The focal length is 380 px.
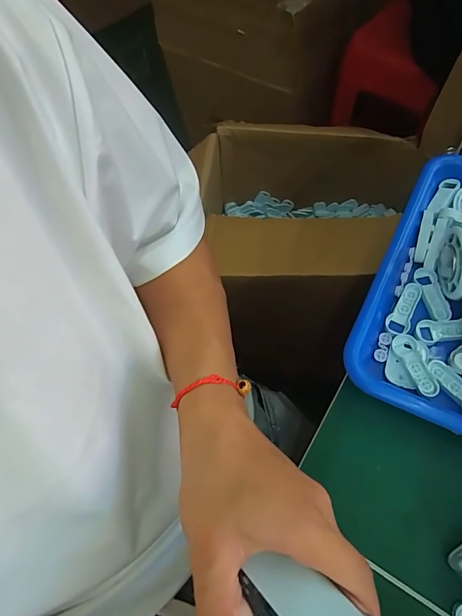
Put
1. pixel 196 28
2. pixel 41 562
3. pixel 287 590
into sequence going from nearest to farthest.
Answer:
pixel 287 590 → pixel 41 562 → pixel 196 28

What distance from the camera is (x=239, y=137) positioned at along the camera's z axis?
28.67 inches

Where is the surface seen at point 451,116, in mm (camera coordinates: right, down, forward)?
(386, -334, 597)

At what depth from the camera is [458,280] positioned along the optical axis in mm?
269

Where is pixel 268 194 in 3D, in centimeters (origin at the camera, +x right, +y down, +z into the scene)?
(9.6, -26.3, 85.2)

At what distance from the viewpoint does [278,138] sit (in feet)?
2.358

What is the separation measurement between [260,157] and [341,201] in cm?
22.1

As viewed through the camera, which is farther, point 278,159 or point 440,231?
point 278,159

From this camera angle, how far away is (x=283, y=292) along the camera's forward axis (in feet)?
1.794

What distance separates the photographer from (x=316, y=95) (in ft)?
3.025

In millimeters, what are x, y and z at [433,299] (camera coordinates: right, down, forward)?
(170, -7, 294)

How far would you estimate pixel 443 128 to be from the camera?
623 millimetres

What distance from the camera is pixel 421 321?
288 millimetres

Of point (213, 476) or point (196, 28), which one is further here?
point (196, 28)

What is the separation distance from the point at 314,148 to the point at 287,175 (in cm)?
9.1

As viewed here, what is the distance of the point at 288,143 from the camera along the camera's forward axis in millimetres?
727

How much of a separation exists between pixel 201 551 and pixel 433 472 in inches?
6.62

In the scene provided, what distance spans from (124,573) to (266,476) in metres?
0.155

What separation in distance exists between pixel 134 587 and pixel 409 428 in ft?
0.743

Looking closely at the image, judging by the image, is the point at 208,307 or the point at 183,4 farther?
the point at 183,4

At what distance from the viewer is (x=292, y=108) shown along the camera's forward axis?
3.216 feet

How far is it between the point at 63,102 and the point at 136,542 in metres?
0.254

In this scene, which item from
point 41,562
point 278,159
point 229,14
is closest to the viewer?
point 41,562
